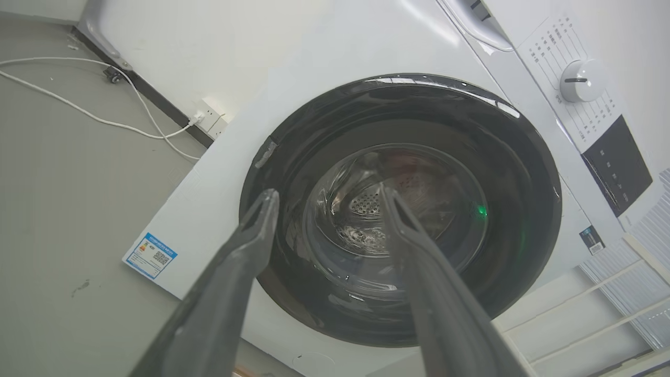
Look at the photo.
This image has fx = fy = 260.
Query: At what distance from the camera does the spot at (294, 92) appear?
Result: 0.368 m
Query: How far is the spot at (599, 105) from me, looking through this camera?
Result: 0.373 m
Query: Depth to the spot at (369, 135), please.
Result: 0.373 m
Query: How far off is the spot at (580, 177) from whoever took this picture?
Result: 0.405 m
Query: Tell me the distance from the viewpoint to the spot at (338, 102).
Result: 0.342 m
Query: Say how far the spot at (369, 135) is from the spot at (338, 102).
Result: 0.067 m
